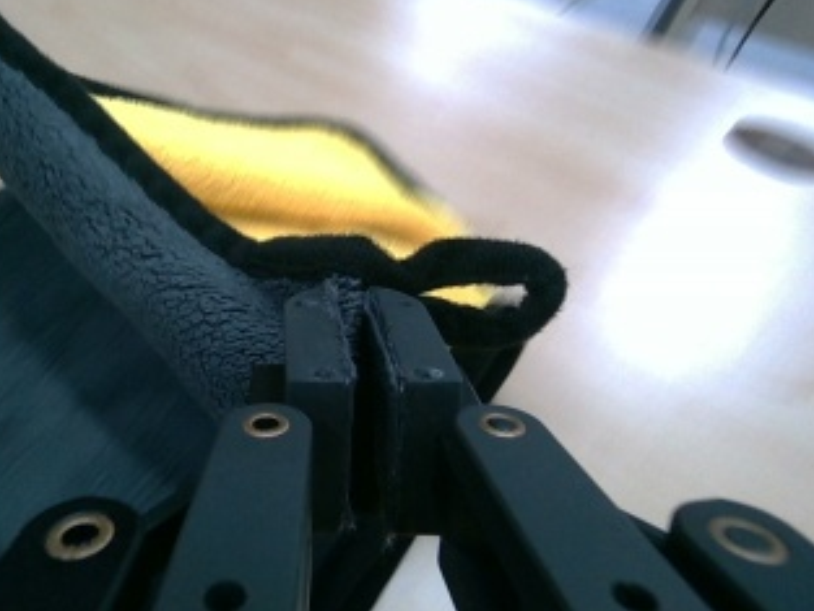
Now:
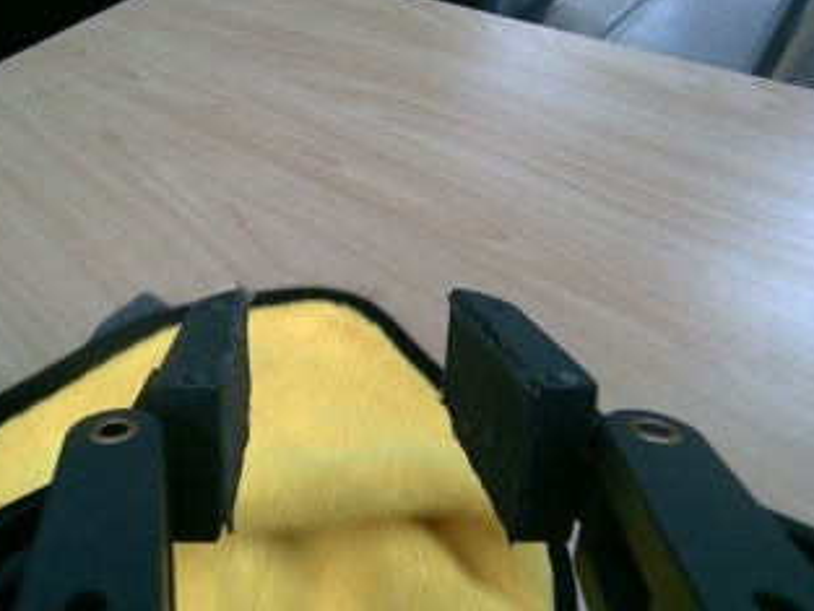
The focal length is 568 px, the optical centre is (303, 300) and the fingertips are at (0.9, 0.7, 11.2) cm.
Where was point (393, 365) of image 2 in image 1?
[372, 170]
